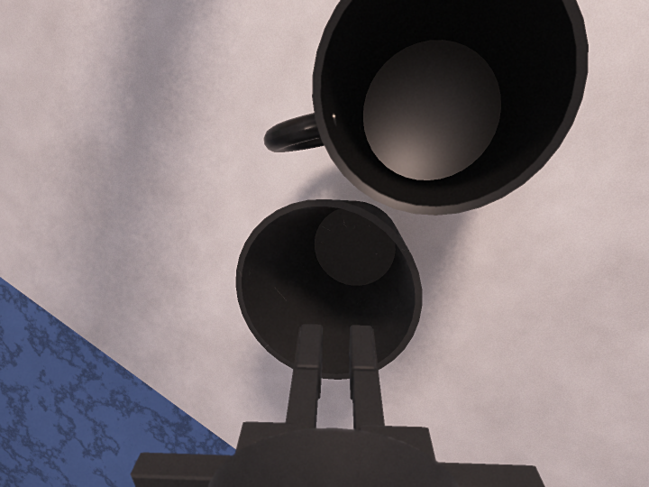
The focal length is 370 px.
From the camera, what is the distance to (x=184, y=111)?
0.258m

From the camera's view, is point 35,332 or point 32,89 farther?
point 35,332

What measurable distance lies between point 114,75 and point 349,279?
0.715ft

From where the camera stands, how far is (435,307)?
0.250 metres

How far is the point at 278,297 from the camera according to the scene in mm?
206

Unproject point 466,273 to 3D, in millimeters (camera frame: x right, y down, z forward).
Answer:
(91, 19, 239)

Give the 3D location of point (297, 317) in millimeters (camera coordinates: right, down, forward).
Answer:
(-15, 42, 209)

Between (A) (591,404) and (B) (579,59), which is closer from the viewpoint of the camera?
(B) (579,59)

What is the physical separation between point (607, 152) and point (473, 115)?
0.074 meters

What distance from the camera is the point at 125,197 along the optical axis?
11.27 inches

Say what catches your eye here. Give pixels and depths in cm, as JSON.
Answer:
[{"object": "mug", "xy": [443, 97], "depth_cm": 21.4}, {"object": "cup", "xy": [329, 280], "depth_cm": 25.3}]

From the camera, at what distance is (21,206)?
0.312 m

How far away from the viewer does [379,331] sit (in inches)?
7.61

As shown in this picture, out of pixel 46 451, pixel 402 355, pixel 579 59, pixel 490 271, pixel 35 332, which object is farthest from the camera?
pixel 46 451

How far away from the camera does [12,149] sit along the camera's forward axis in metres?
0.300

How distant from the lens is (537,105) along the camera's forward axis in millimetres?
143

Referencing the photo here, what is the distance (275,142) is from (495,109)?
5.21 inches

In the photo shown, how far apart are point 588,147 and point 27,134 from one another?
390 mm
